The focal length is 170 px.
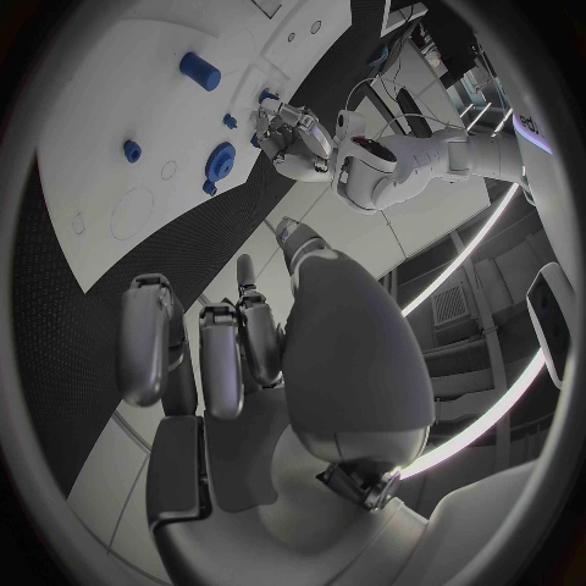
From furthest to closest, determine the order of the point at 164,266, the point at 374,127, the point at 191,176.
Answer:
the point at 374,127, the point at 164,266, the point at 191,176

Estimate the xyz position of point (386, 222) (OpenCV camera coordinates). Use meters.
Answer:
(0.894, -0.513, 1.307)

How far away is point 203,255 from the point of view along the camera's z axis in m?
0.530

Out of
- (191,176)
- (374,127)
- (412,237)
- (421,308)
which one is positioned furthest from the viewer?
(421,308)

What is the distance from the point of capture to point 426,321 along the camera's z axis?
214.2cm

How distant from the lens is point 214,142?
0.198 metres

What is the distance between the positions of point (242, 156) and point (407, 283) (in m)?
2.932

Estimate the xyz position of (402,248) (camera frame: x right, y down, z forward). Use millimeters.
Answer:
(1069, -334, 1318)

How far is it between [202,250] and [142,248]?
0.966 ft

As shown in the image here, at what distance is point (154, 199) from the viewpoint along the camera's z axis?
166 millimetres

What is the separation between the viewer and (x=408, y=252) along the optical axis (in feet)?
4.267

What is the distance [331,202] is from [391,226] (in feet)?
1.939

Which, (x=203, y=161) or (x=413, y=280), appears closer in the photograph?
(x=203, y=161)

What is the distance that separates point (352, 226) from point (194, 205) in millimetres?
1447

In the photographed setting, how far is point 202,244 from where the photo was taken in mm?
459

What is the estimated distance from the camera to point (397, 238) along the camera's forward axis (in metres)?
1.308

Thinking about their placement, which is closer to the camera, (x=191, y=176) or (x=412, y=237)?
(x=191, y=176)

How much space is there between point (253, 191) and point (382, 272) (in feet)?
4.517

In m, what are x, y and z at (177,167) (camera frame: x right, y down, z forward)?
(-0.152, -0.136, 0.169)

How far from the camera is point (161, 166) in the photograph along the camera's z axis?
0.143m

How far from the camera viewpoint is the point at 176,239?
0.299 metres

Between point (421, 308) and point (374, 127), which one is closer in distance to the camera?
point (374, 127)

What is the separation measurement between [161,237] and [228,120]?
19.8 cm
